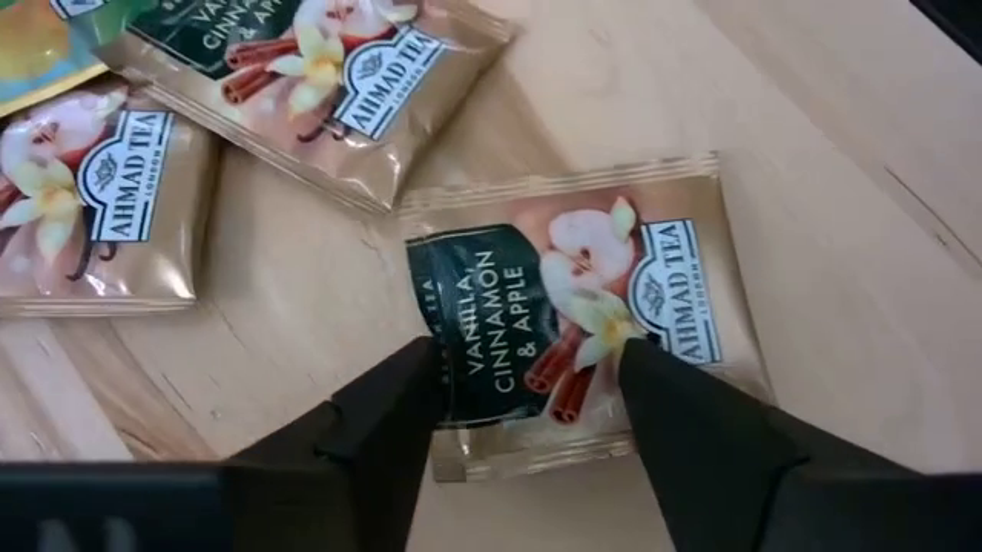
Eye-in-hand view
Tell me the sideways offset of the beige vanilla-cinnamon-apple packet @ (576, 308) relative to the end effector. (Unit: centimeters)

0.8 cm right

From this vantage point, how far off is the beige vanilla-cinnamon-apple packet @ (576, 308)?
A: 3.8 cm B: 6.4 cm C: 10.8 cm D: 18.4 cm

C

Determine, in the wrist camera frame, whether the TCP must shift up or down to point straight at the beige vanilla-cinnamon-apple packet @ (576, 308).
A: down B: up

B

